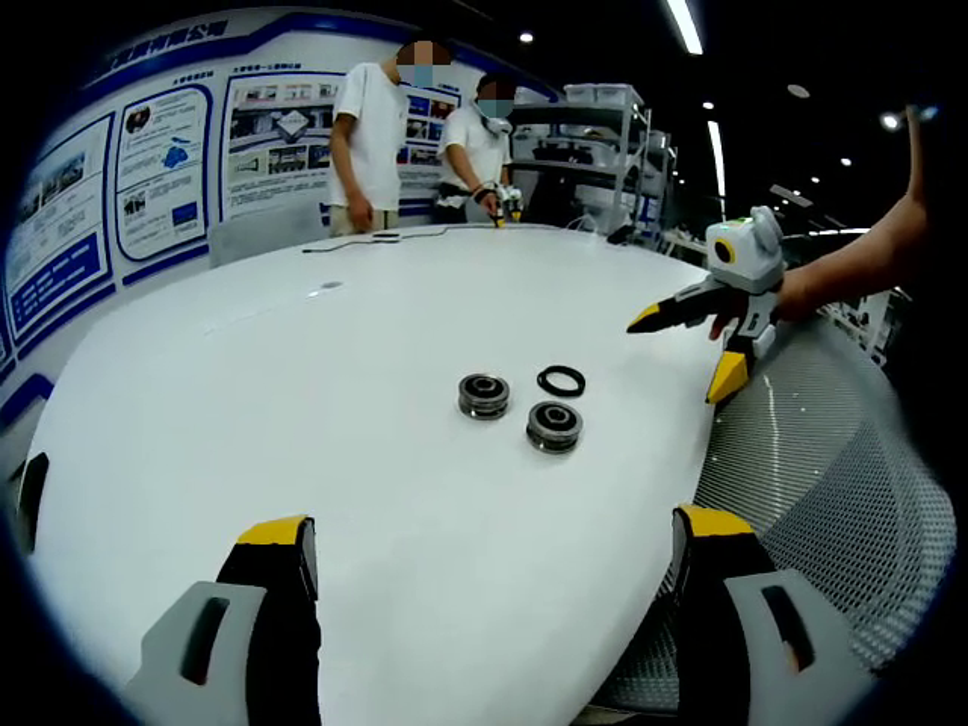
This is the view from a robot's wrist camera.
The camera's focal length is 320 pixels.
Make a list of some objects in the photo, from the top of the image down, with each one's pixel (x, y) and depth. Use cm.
1. metal bearing: [480, 395], 25.3 cm
2. metal bearing: [552, 427], 22.5 cm

